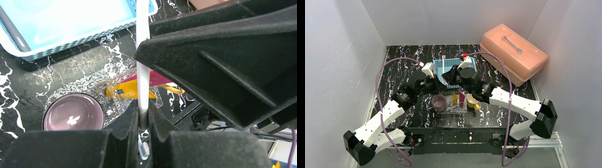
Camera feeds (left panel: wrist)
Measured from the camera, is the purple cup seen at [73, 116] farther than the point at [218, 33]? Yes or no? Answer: Yes
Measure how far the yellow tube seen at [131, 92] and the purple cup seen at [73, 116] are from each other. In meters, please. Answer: 0.14 meters
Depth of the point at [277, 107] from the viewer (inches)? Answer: 3 inches
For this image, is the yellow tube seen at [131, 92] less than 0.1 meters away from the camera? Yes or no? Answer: No
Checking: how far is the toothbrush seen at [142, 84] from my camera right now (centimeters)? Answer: 11 centimeters
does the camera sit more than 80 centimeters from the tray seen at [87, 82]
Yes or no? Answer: No
